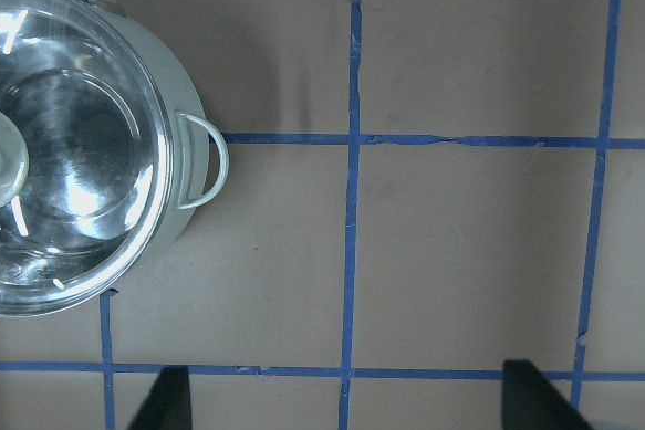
[request] how far is the lid at (34, 55) off the gripper centerline, left or right? No need to be exact.
[reply] 23 cm to the left
[request] How far to go forward till I'm level with the lid at (34, 55)? No need to be exact.
[reply] Approximately 27 cm
